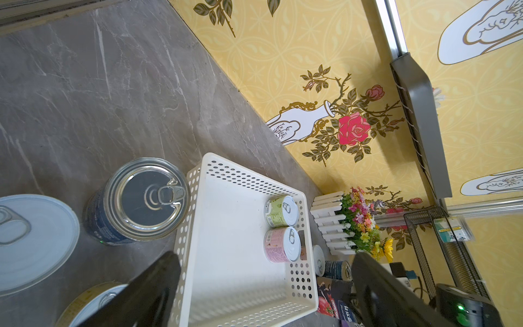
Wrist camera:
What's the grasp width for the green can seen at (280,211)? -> 9.2cm.
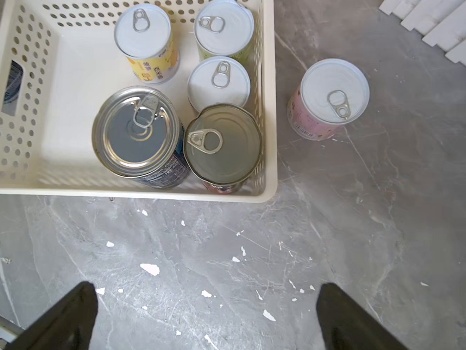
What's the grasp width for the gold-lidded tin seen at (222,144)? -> 7.1cm.
